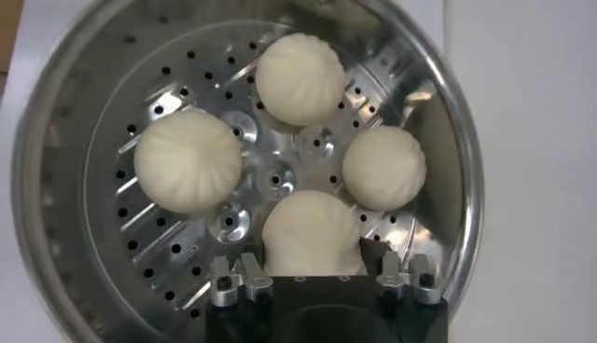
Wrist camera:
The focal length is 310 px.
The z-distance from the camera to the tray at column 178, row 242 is 0.23 metres.
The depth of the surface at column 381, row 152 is 0.26 metres.
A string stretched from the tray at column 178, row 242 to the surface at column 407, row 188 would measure 0.19 metres.
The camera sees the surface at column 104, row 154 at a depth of 0.23 metres.
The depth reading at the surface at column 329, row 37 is 0.28 metres.
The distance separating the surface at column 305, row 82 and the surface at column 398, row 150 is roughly 0.09 metres.
